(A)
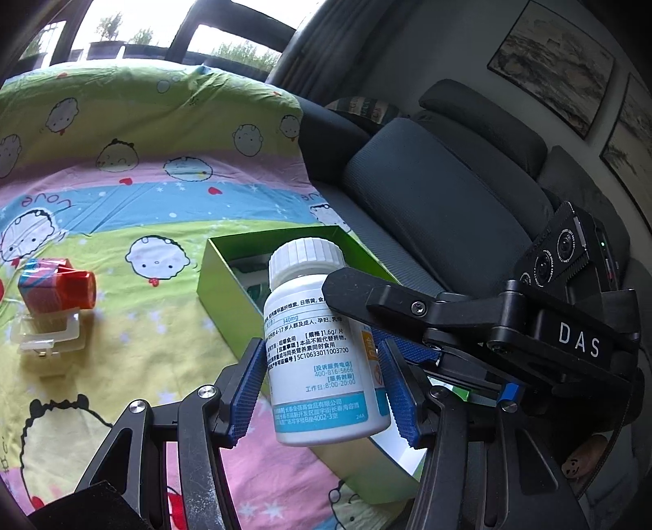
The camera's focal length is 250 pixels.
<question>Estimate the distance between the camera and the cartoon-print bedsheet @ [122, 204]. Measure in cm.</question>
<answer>About 26.2 centimetres from the camera.</answer>
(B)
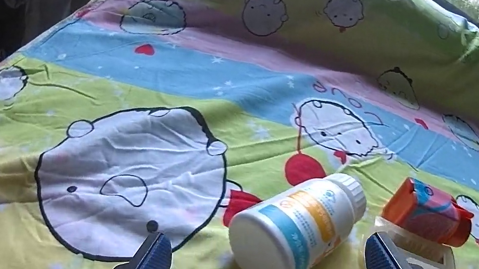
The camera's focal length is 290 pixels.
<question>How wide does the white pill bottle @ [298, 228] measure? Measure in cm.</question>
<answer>My estimate is 4.7 centimetres.</answer>
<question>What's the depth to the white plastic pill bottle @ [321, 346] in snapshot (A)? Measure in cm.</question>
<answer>Estimated at 9.3 centimetres.</answer>
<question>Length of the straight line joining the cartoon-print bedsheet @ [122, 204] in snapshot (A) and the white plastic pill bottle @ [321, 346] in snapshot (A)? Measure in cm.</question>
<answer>Close to 35.8 centimetres.</answer>
